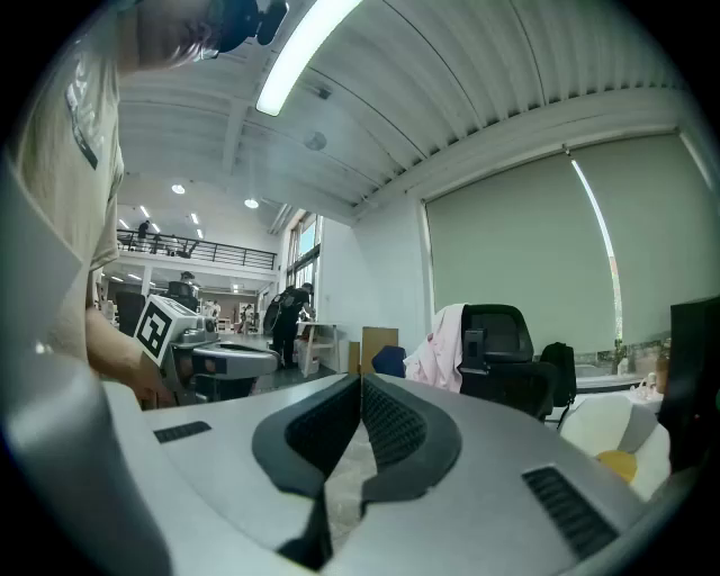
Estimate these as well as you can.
Q1. What's the range from the camera to the pink garment? (Use "n/a" if it's out of view.)
A1. Around 53 cm.

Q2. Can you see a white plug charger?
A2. No.

